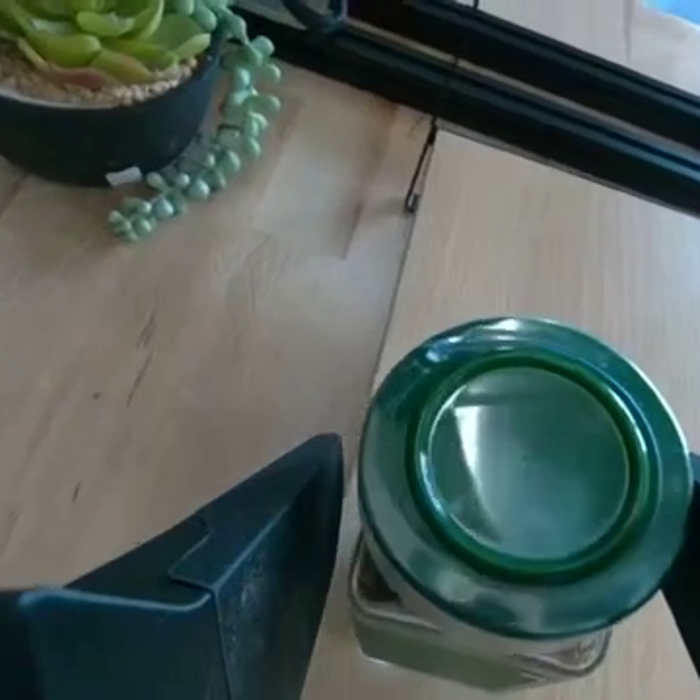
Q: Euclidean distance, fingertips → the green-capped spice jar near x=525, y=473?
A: Roughly 2.6 cm
